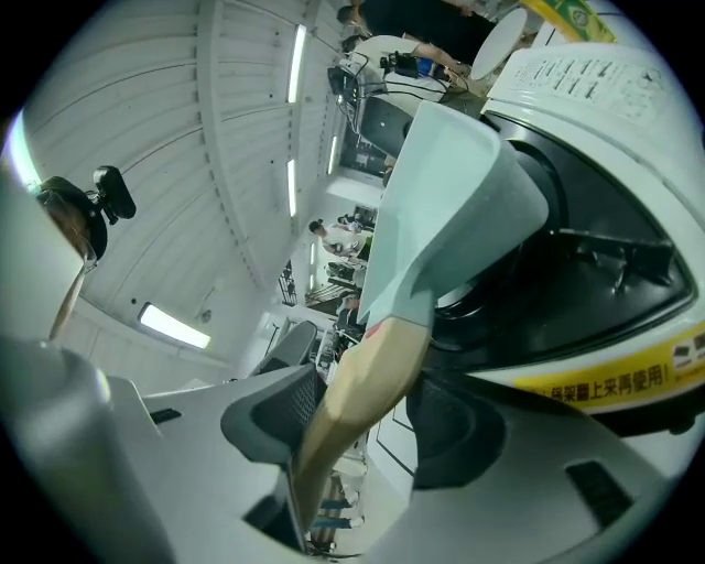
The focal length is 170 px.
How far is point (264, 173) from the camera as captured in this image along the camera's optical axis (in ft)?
8.72

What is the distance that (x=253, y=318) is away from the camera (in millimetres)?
3642

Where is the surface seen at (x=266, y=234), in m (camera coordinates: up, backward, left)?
(1.112, -3.518, 2.045)

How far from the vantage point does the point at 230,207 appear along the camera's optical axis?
6.538 ft

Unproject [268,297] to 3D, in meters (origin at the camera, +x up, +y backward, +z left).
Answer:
(-0.403, -3.916, 2.170)

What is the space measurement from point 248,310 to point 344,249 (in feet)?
9.66

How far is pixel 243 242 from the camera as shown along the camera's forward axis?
8.544ft

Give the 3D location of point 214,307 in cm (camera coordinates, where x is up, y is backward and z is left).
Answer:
(-45.7, -241.7, 247.4)

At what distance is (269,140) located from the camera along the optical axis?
7.590 ft

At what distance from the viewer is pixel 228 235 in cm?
234.5

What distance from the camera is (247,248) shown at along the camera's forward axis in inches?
106.72

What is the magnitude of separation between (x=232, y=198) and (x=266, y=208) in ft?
4.46

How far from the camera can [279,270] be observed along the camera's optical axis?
4.28 meters

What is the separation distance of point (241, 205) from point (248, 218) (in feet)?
1.10

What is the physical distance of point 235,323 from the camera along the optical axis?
3.18 meters
